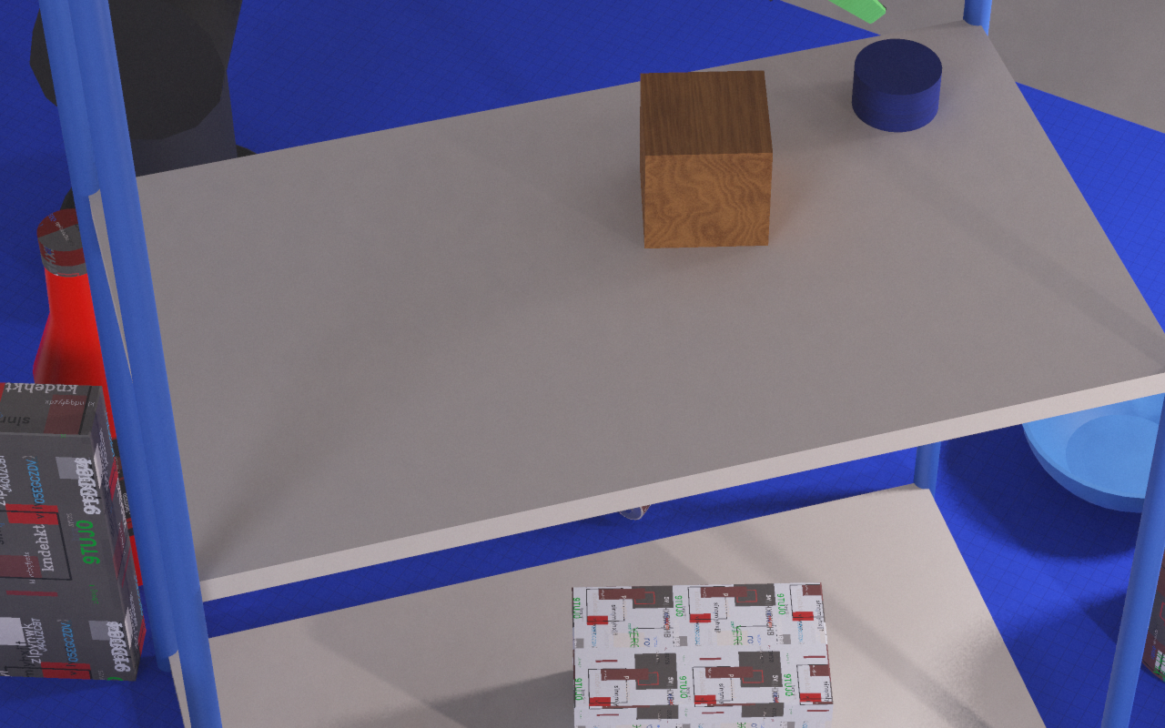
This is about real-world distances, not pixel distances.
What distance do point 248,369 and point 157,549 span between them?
0.272 meters

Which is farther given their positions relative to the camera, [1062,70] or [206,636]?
[1062,70]

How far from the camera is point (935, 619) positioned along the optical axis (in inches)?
59.81

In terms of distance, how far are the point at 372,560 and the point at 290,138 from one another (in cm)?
70.1

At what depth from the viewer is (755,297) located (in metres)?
1.231

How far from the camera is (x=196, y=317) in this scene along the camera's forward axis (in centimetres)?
122.5

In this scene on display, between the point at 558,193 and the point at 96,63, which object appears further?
the point at 558,193

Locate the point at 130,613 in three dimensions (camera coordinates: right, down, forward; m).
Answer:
(-0.229, 0.126, 1.490)

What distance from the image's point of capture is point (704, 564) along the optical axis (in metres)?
1.546

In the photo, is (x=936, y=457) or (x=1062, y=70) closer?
(x=936, y=457)

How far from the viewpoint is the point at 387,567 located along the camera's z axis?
1.563 meters

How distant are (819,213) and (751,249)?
0.124 feet

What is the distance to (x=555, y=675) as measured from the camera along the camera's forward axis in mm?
1495

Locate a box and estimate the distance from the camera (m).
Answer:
(701, 656), 1.420 m

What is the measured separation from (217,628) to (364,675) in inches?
3.57

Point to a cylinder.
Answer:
(896, 85)

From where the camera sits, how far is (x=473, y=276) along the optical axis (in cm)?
124.1

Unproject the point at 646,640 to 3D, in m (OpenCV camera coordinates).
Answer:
(0.031, 0.134, 1.427)

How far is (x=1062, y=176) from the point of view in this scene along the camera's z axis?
50.44 inches
